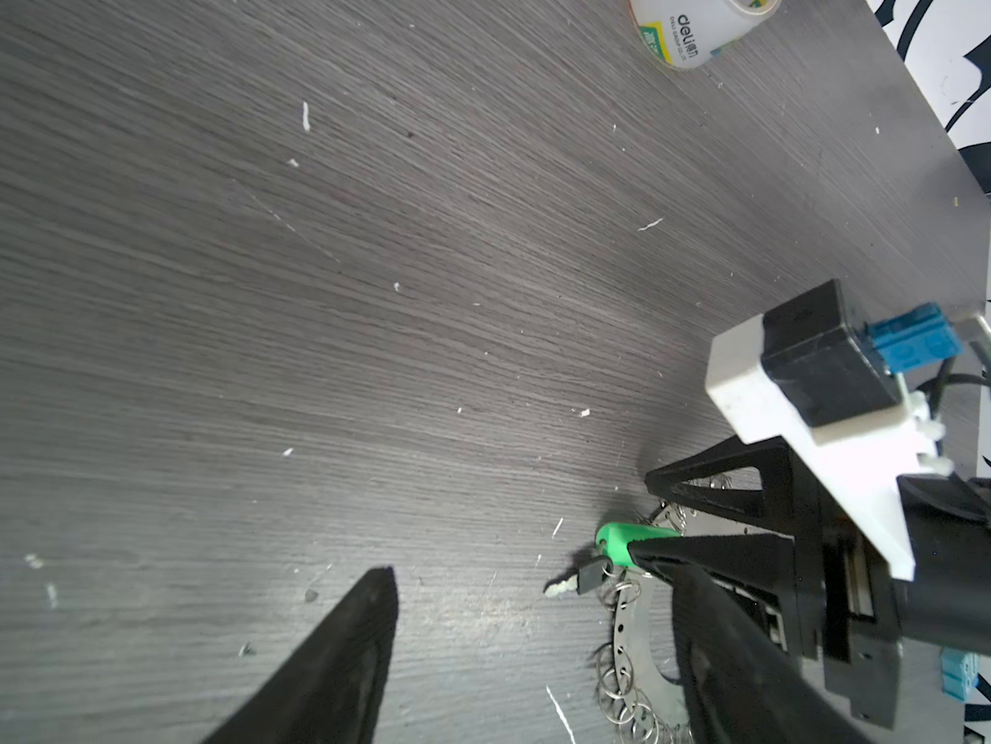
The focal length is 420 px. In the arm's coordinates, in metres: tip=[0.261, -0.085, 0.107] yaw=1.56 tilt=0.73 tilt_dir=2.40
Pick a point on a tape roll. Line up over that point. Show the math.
Tape roll: at (685, 29)
Spot straight below the gripper: (407, 495)
Gap right in the image ~ 0.147 m
Gap up in the image ~ 0.233 m
Image right, in the arm's axes = (cos(yaw), sin(yaw)) = (cos(1.56), sin(1.56)) = (0.011, 1.000)
Image up, in the arm's axes = (-sin(yaw), cos(yaw)) = (-1.000, 0.011)
Move = gap right * image right + gap up * image up = 0.147 * (0.011, 1.000) + 0.233 * (-1.000, 0.011) = (-0.231, 0.150) m
Target = tip + move = (0.261, -0.085) + (-0.231, 0.150) = (0.030, 0.065) m
Length of the move = sqrt((-0.231)**2 + 0.150**2) = 0.275 m
Lined up before the move (within 0.02 m)? 0.275 >= 0.02, so no
